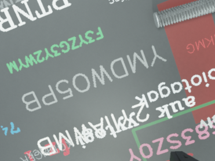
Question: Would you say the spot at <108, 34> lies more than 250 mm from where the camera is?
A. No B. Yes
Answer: B

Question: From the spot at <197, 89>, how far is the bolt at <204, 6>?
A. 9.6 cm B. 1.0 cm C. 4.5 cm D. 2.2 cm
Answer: A

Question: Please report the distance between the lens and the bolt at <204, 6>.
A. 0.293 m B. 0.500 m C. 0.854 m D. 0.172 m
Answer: A

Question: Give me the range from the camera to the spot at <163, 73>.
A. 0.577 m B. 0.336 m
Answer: B

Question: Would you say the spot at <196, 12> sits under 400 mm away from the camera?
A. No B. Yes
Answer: B

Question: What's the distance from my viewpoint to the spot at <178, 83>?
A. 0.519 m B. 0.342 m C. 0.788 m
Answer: B

